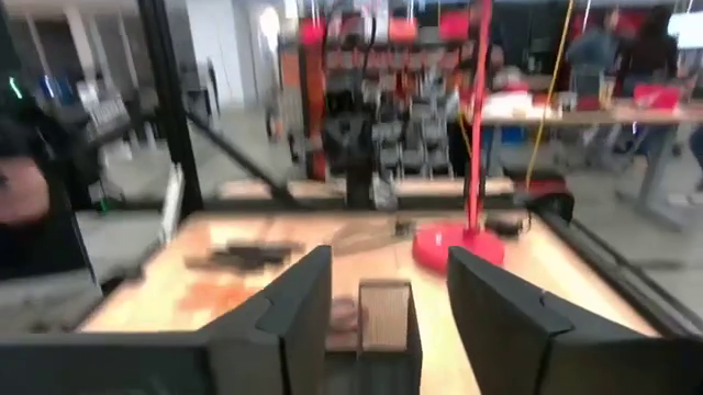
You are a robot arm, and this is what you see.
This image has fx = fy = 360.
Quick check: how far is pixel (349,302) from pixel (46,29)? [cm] Just about 488.3cm.
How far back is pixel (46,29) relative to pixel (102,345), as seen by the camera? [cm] Estimated 361.5cm.
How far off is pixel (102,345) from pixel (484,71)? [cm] Somewhere around 66.2cm.
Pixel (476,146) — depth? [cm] Maybe 59.9cm.
